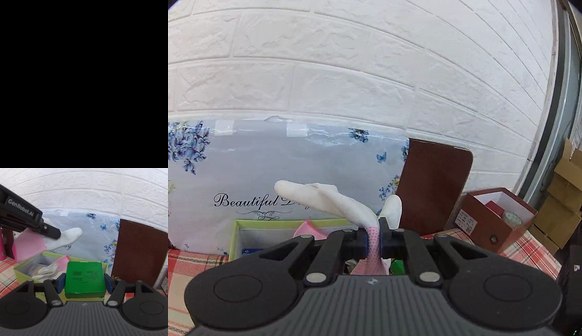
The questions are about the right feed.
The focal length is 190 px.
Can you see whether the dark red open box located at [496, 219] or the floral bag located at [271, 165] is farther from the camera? the dark red open box
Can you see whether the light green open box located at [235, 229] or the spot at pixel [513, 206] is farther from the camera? the spot at pixel [513, 206]
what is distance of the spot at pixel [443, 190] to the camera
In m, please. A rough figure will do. approx. 0.43 m
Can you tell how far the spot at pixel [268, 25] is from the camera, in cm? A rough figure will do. approx. 17 cm
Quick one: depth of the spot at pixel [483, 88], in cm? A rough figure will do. approx. 37 cm
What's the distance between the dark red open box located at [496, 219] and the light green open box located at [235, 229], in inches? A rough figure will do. approx. 22 in
